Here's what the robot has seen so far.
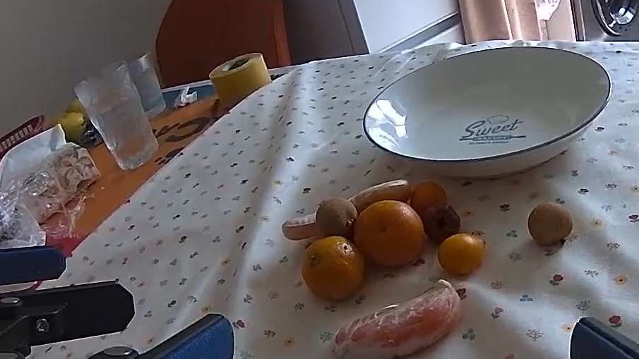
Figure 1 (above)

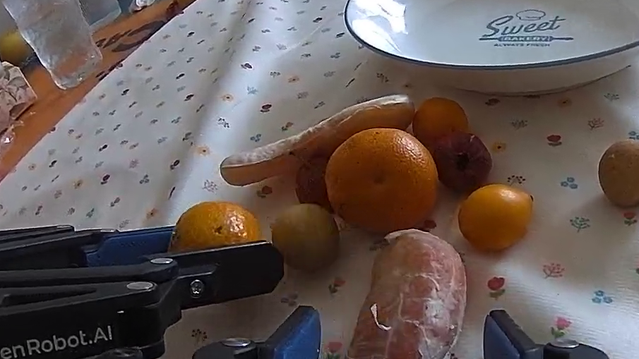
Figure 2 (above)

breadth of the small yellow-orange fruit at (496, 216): 28 millimetres
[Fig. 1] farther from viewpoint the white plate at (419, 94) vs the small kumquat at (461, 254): The white plate
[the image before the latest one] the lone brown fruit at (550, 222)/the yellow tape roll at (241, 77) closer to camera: The lone brown fruit
